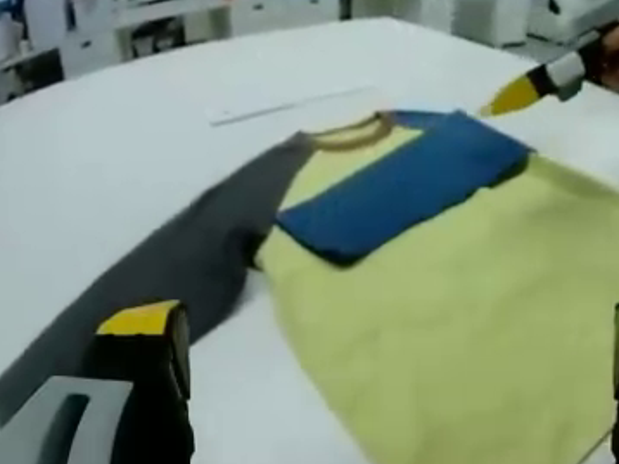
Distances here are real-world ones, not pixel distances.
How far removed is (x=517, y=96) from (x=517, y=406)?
27.1cm

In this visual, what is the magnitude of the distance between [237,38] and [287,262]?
0.89 meters

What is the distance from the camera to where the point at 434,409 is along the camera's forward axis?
0.622 ft

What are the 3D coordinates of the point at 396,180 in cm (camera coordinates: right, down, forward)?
(8.7, -5.1, 35.6)

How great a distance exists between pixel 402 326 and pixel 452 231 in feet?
0.35

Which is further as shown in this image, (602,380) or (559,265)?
(559,265)

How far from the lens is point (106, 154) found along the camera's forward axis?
1.531 ft

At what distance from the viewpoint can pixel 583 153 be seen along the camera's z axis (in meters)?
0.37

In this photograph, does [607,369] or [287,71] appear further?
[287,71]

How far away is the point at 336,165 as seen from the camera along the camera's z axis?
39.2 centimetres

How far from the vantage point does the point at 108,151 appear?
0.47 m

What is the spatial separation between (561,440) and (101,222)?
1.412 ft

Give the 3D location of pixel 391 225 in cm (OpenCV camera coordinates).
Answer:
(7.0, -0.5, 31.0)

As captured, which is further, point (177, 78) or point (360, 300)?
point (177, 78)

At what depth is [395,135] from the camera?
0.43 metres

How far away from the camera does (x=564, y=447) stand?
0.486 ft

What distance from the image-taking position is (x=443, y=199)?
32.5cm

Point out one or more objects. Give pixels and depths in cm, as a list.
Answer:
- long grey sleeve [159, 265]: 30.1 cm
- garment [497, 317]: 22.8 cm
- blue sleeve [402, 182]: 35.3 cm
